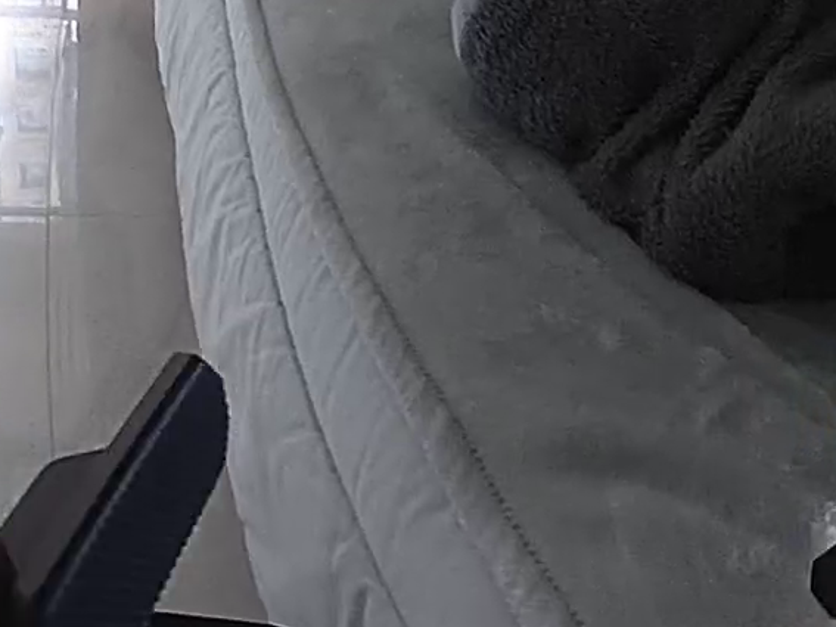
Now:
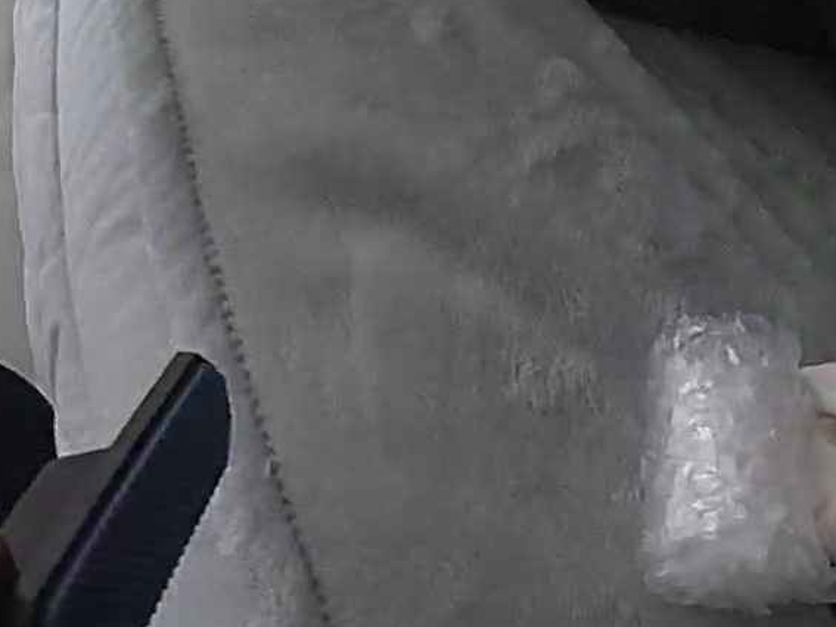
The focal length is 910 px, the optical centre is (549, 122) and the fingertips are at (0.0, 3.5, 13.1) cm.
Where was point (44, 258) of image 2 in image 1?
[338, 540]
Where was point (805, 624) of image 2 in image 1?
out of view
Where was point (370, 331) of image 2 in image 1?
[633, 549]
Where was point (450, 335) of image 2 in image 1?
[684, 543]
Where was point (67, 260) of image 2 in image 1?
[367, 539]
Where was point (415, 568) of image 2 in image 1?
out of view
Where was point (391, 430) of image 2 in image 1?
[662, 607]
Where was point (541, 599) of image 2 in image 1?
out of view
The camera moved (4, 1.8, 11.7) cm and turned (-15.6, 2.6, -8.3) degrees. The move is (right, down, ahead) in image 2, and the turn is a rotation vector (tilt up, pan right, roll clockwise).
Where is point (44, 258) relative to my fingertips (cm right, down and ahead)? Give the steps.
Same point in image 1: (338, 540)
Lens distortion: too large to triangulate
Depth ≈ 25.9 cm
Right of the camera ≈ -16.3 cm
Down from the camera ≈ 4.4 cm
From the fingertips = (right, down, depth) - fingertips = (-16.3, 4.4, 25.9) - (0.0, 3.5, 13.1) = (-16.3, 0.9, 12.8) cm
Would closing now pinch that exact spot? no
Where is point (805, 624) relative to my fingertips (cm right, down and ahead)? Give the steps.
Same point in image 1: out of view, so can't triangulate
Depth ≈ 18.0 cm
Right of the camera ≈ 5.9 cm
Down from the camera ≈ 11.6 cm
From the fingertips = (right, down, depth) - fingertips = (5.9, 11.6, 18.0) - (0.0, 3.5, 13.1) = (5.9, 8.1, 4.9) cm
Would closing now pinch that exact spot? no
